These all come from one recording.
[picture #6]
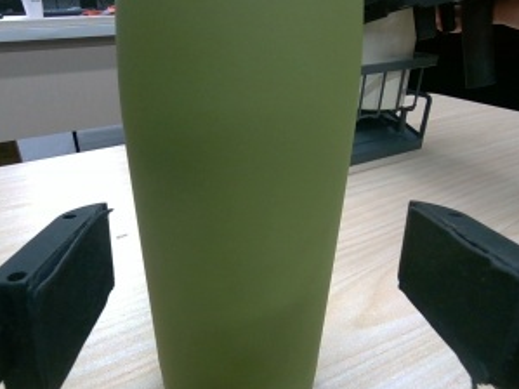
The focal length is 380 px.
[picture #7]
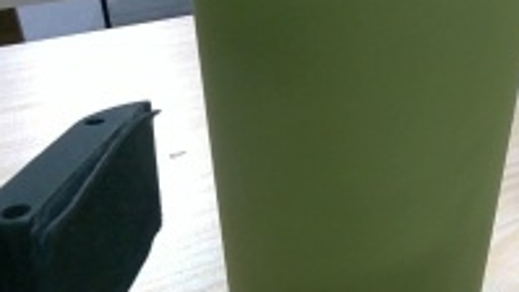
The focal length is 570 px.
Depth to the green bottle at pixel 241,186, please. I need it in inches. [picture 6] 3.7
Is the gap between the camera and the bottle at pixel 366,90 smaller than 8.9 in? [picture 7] Yes.
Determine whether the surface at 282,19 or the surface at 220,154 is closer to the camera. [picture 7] surface at 282,19
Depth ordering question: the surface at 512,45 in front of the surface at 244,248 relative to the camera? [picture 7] Yes.
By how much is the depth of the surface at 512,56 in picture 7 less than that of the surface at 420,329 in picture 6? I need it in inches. 4.5
